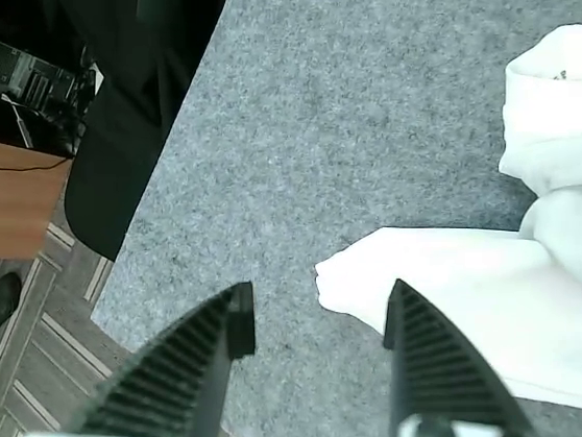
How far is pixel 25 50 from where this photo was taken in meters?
1.318

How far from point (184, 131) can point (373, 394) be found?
23.1 cm

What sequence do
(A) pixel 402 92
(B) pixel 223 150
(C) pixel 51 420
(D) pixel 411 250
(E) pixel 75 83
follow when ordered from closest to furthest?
(D) pixel 411 250 → (A) pixel 402 92 → (B) pixel 223 150 → (C) pixel 51 420 → (E) pixel 75 83

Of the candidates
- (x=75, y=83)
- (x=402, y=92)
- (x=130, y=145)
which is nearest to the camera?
(x=402, y=92)

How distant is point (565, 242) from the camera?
19.7 cm

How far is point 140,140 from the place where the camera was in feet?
2.385

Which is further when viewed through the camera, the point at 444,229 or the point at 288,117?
the point at 288,117

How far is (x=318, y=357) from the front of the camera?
306mm

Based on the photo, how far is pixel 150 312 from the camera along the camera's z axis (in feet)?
1.192

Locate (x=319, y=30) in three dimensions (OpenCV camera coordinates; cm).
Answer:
(1.9, -12.7, 31.8)

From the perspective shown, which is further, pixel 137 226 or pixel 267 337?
pixel 137 226

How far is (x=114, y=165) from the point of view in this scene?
2.629 feet

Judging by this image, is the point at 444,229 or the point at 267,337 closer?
the point at 444,229

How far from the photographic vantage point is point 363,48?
30.5 cm

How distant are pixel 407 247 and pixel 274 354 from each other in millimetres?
125

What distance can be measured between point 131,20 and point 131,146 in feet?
0.842

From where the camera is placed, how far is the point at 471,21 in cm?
27.9

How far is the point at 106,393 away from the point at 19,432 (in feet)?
5.098

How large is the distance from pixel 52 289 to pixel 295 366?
1.220 meters

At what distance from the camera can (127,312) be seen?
37.2 centimetres

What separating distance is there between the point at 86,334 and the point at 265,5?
115.0cm

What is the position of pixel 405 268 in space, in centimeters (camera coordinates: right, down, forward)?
(5.8, 2.5, 23.9)

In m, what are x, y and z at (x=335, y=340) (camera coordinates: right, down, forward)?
(0.028, 0.078, 0.302)
